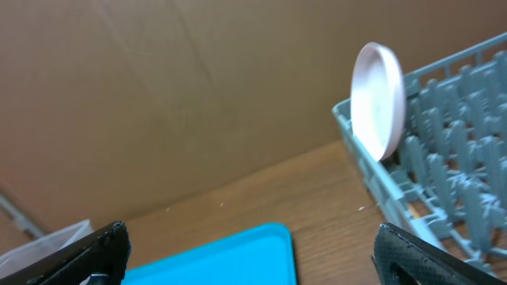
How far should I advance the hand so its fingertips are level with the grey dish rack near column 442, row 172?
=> Approximately 164 mm.
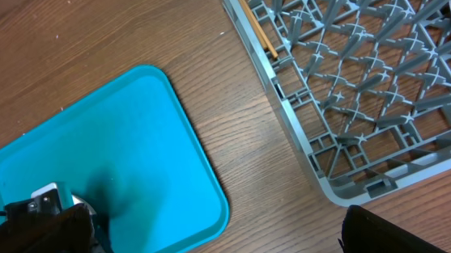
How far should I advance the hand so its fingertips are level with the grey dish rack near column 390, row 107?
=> Approximately 266 mm.
